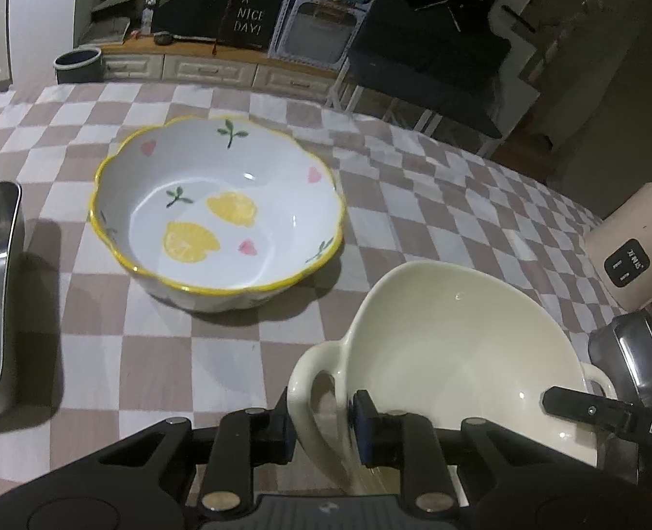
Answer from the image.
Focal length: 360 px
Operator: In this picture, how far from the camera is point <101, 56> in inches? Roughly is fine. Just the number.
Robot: 51
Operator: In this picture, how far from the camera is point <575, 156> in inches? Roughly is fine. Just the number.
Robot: 88
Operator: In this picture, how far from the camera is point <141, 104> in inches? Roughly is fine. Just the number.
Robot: 11
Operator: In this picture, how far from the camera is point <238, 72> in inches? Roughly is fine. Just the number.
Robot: 65
